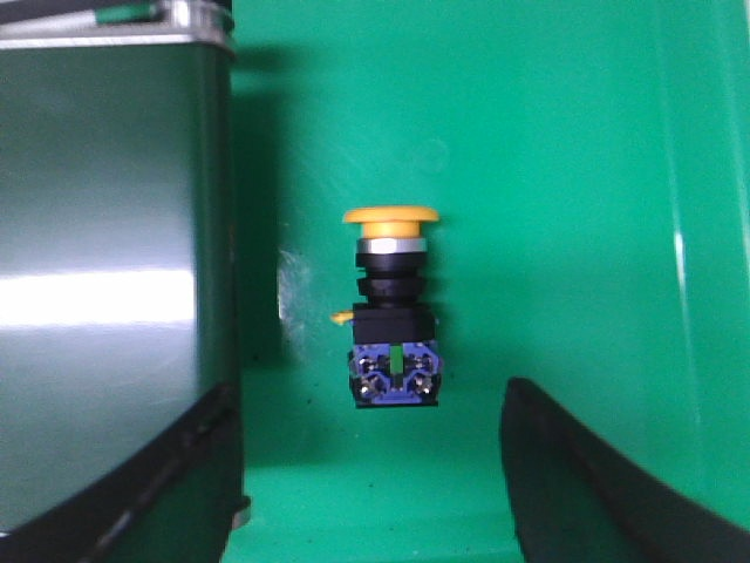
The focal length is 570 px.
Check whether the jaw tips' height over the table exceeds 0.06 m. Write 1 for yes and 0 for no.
1
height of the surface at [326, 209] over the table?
0.000 m
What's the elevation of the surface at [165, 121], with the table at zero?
0.061 m
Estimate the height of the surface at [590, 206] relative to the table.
0.000 m
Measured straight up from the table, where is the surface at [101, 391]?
0.063 m
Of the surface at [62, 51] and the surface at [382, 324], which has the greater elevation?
the surface at [62, 51]
